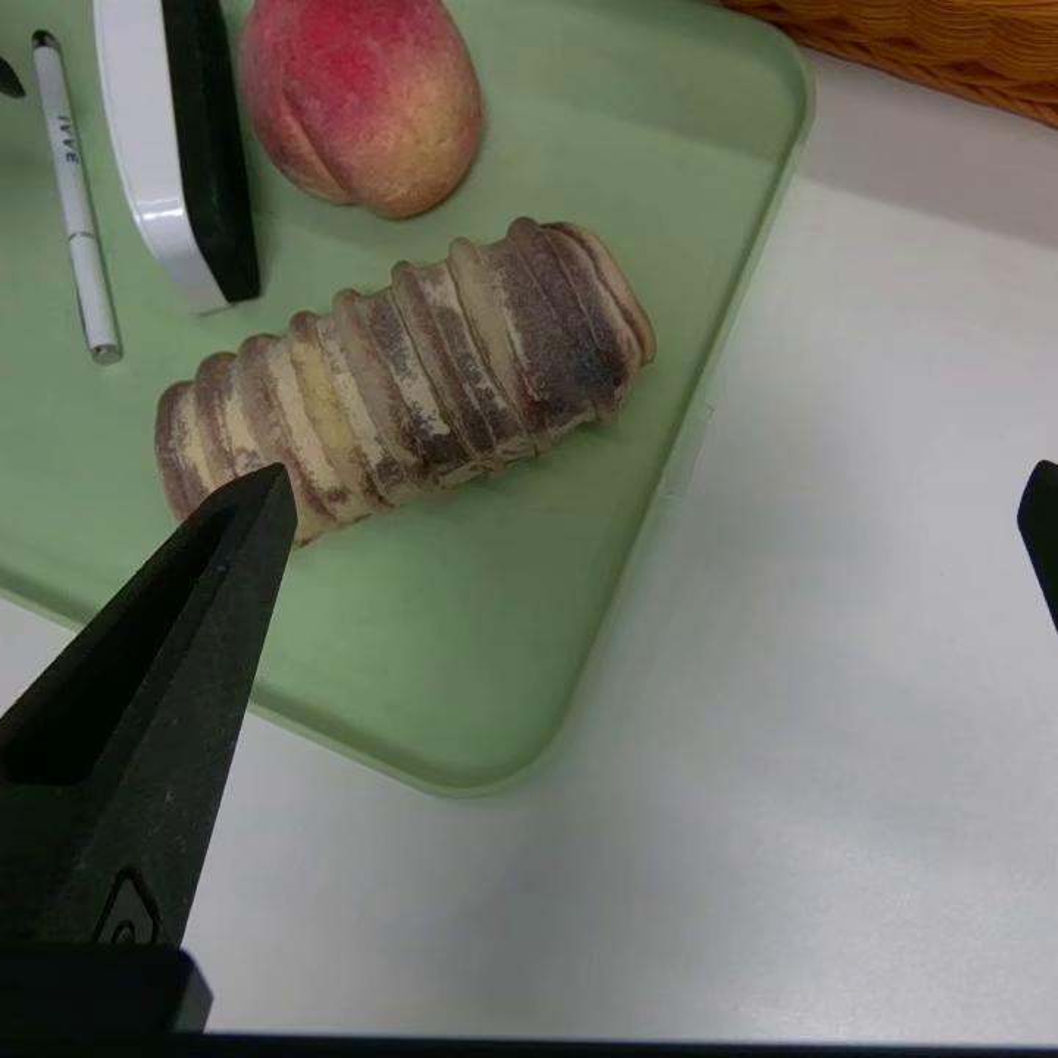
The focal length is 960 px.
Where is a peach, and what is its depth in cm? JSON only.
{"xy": [359, 63], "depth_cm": 26.4}
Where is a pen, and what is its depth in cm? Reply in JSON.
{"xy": [52, 75], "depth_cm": 35.4}
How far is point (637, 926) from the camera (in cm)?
27.2
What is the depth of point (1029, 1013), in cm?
25.4
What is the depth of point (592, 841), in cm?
27.8
